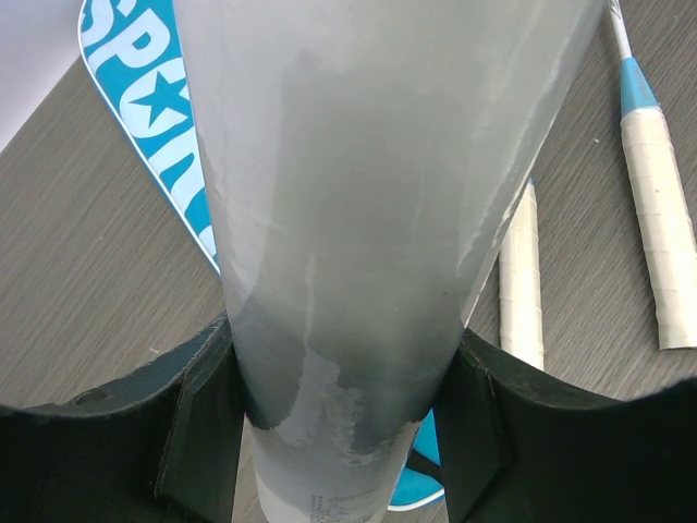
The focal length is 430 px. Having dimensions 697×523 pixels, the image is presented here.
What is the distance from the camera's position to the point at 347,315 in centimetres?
7.8

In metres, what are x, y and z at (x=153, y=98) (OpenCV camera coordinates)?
(-0.206, -0.173, 0.445)

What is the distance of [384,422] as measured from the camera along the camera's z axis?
0.107 m

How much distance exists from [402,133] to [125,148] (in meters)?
0.488

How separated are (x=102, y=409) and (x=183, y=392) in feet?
0.055

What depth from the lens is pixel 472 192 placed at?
6.5cm

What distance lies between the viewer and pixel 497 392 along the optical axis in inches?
3.05

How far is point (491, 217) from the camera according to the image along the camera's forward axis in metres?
0.071

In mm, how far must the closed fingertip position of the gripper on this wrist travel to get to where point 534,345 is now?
171

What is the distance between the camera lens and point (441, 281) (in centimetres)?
7.6

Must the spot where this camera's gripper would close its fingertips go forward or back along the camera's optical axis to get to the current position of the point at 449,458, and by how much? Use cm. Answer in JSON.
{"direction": "back", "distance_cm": 4.5}

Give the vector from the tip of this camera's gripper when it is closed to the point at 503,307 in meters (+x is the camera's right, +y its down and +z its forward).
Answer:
(0.106, 0.011, 0.134)

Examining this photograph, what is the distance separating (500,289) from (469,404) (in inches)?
8.61

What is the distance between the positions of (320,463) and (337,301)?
0.066m

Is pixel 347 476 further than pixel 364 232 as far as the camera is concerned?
Yes

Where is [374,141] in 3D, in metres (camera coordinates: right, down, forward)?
(0.003, -0.016, 0.056)

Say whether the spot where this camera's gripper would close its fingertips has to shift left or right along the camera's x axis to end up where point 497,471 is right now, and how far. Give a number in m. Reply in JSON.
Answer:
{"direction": "right", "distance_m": 0.029}

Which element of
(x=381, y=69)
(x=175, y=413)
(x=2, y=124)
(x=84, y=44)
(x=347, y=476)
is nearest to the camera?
(x=381, y=69)

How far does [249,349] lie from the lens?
0.325 feet

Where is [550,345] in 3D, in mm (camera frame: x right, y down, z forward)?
(134, 55, 284)

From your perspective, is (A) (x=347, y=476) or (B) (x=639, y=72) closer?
(A) (x=347, y=476)

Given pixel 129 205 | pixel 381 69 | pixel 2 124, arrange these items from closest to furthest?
pixel 381 69 < pixel 129 205 < pixel 2 124

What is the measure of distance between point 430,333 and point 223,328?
0.061 m

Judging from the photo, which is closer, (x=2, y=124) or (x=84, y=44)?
(x=84, y=44)

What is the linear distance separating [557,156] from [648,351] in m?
0.149

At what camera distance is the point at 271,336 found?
0.089m

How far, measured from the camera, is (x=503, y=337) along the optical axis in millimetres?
278
